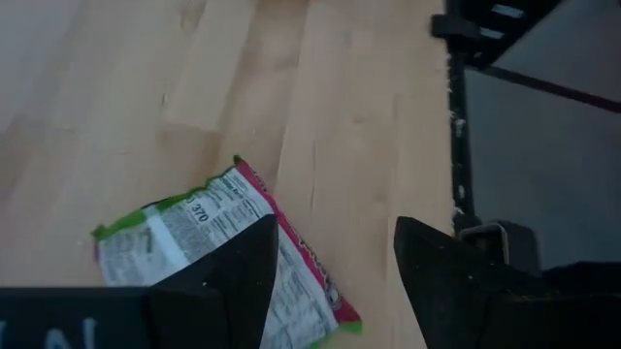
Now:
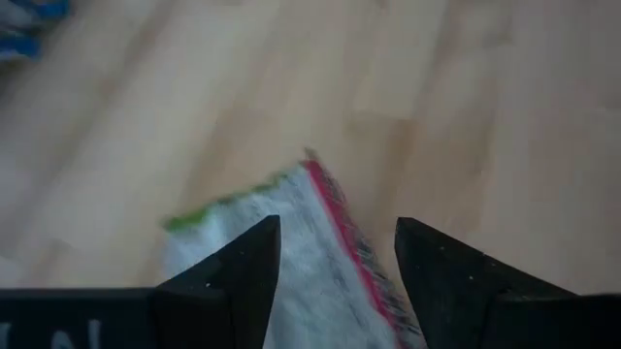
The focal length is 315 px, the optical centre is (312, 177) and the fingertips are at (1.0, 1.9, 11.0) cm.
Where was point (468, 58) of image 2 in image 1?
[267, 82]
